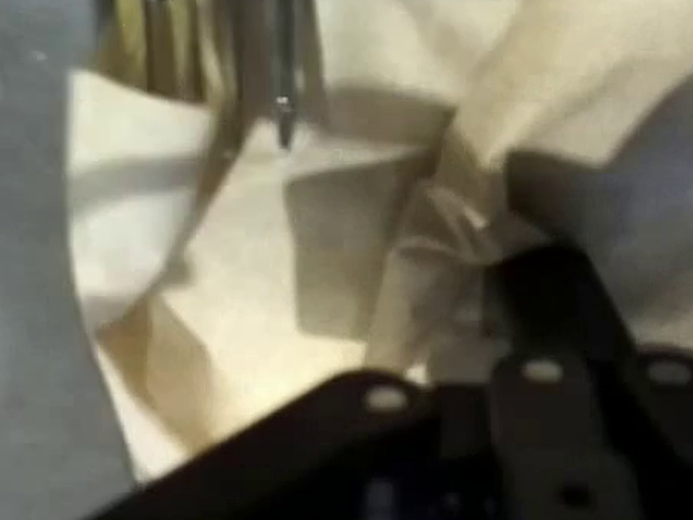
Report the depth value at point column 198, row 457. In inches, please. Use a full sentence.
From the look of it, point column 198, row 457 is 4.4 inches from the camera.
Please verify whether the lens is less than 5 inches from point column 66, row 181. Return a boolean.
False
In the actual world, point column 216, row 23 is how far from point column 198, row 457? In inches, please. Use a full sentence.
The distance from point column 216, row 23 to point column 198, row 457 is 2.7 inches.
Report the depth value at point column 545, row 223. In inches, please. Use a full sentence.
From the lens, point column 545, row 223 is about 6.4 inches away.
